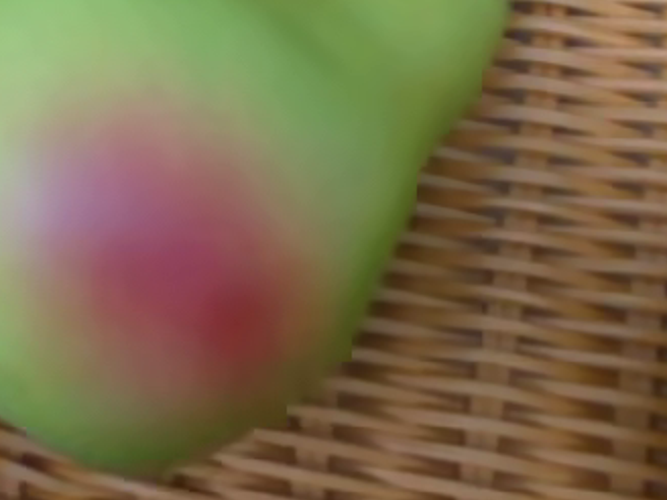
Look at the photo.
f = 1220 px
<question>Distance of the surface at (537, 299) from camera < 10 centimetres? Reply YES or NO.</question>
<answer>NO.</answer>
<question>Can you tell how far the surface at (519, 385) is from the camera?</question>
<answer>20.5 centimetres.</answer>
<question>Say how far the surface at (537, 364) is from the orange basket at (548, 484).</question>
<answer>1.9 centimetres.</answer>
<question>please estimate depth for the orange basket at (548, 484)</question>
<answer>20.1 centimetres.</answer>
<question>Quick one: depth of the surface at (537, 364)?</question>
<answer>20.5 centimetres.</answer>
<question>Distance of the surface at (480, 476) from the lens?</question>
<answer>20.1 centimetres.</answer>
